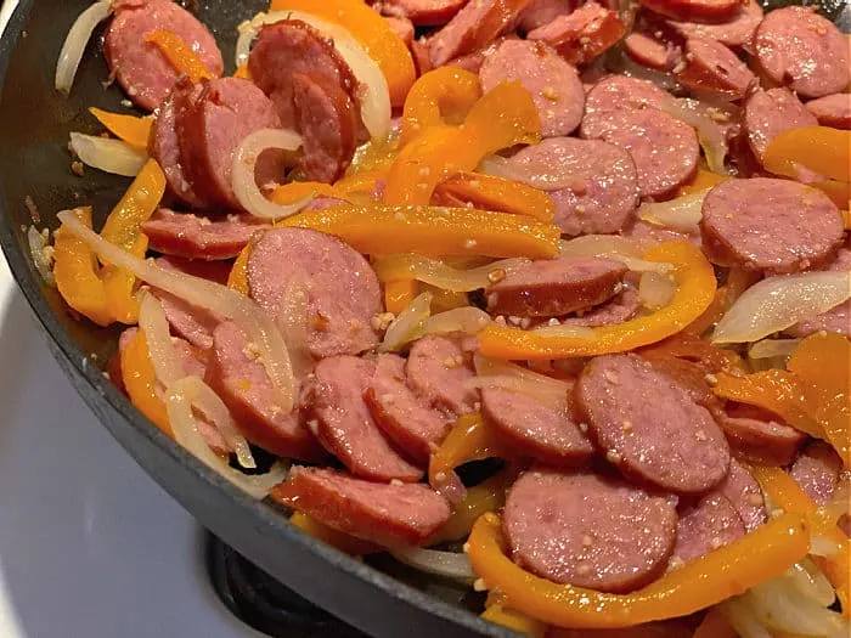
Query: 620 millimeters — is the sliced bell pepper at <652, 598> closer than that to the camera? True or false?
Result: True.
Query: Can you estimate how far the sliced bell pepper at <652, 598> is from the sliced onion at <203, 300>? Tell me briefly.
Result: I get 134 millimeters.
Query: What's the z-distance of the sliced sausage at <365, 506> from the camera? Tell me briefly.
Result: The camera is 316 millimeters from the sliced sausage at <365, 506>.
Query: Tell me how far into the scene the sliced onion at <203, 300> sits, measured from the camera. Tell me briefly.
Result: 359 millimeters, roughly.
